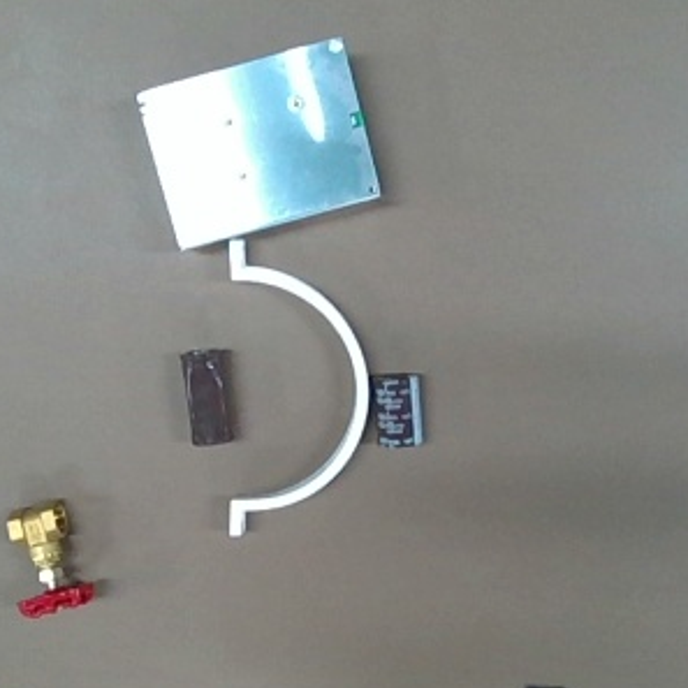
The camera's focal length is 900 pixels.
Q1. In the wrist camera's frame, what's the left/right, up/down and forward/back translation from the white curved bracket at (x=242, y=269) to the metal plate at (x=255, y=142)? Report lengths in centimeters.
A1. Right by 1.1 cm, up by 7.4 cm, back by 3.1 cm.

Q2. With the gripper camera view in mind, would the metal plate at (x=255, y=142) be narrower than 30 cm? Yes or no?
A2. Yes.

